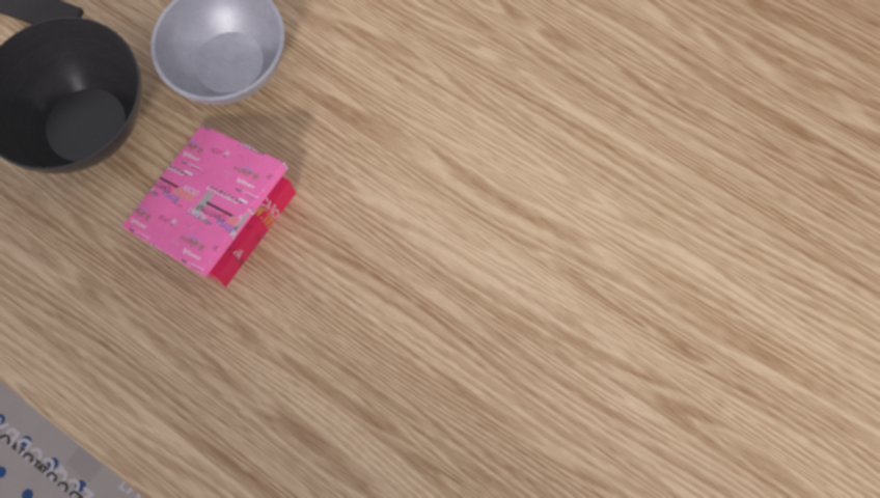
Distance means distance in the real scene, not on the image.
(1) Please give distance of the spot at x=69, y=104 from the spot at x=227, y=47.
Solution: about 13.5 centimeters
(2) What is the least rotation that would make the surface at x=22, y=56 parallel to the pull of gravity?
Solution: about 22°
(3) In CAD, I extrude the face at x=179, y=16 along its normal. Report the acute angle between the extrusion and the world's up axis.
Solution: about 71°
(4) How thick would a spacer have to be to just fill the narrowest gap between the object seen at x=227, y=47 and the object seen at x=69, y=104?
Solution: about 1.3 centimeters
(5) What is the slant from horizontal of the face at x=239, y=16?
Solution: about 49°
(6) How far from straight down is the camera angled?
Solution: about 19°
